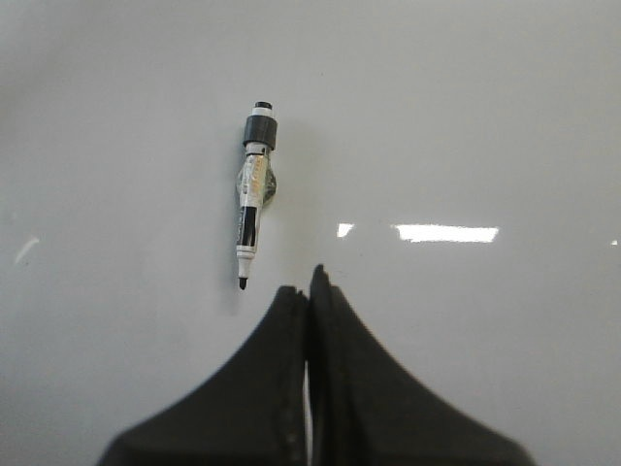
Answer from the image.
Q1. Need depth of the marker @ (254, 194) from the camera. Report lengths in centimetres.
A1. Approximately 34.5 cm.

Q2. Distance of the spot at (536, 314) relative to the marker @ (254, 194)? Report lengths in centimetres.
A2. About 22.7 cm, straight-line.

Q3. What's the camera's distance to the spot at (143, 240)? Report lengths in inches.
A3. Approximately 14.3 in.

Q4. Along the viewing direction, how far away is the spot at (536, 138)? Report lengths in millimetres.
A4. 379 mm, roughly.

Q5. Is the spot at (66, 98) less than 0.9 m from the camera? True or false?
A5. True

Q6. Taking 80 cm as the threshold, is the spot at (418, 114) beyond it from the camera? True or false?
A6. False

